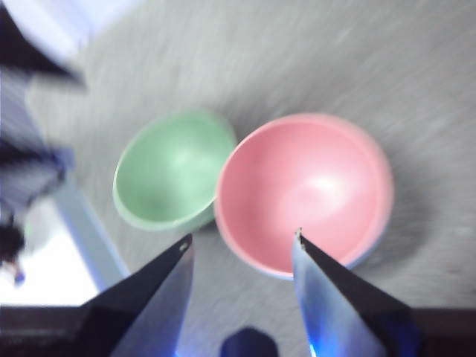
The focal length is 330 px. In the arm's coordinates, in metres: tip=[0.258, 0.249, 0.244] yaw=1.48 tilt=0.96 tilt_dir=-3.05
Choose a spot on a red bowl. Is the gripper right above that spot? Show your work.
Red bowl: at (309, 171)
Where the gripper would land: (302, 330)
Offset right in the picture ≈ 0.026 m
Offset up in the picture ≈ 0.155 m
Picture right, in the arm's axes = (cos(yaw), sin(yaw)) = (cos(1.48), sin(1.48)) = (0.091, 0.996)
Picture up, in the arm's axes = (-sin(yaw), cos(yaw)) = (-0.996, 0.091)
Move = offset right × picture right + offset up × picture up = 0.026 × (0.091, 0.996) + 0.155 × (-0.996, 0.091) = (-0.152, 0.040) m
Target = tip + move = (0.258, 0.249) + (-0.152, 0.040) = (0.106, 0.289) m
Distance to move = √((-0.152)² + 0.040²) = 0.157 m
Lined up (within 0.02 m)? 0.157 ≥ 0.02, so no
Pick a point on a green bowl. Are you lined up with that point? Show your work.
Green bowl: at (169, 166)
Where the gripper would land: (302, 330)
Offset right in the picture ≈ -0.165 m
Offset up in the picture ≈ 0.213 m
Picture right, in the arm's axes = (cos(yaw), sin(yaw)) = (cos(1.48), sin(1.48)) = (0.091, 0.996)
Picture up, in the arm's axes = (-sin(yaw), cos(yaw)) = (-0.996, 0.091)
Move = offset right × picture right + offset up × picture up = -0.165 × (0.091, 0.996) + 0.213 × (-0.996, 0.091) = (-0.227, -0.145) m
Target = tip + move = (0.258, 0.249) + (-0.227, -0.145) = (0.031, 0.104) m
Distance to move = √((-0.227)² + (-0.145)²) = 0.269 m
Lined up (within 0.02 m)? 0.269 ≥ 0.02, so no
